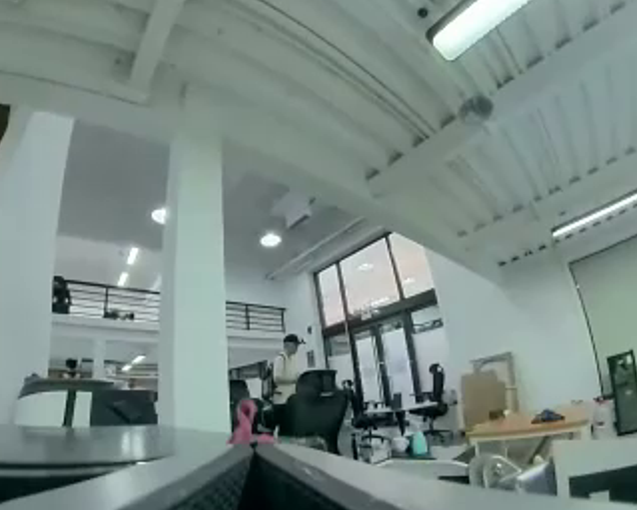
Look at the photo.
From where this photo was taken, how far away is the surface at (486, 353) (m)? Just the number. 5.01
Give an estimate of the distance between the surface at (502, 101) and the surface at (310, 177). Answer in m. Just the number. 1.46
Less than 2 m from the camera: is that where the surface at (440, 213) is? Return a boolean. false
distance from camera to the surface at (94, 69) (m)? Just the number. 1.21
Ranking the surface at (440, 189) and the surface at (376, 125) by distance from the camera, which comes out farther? surface at (440, 189)
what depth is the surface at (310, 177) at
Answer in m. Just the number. 2.19
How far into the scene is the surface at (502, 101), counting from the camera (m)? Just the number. 1.95
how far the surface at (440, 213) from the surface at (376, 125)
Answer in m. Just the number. 1.66
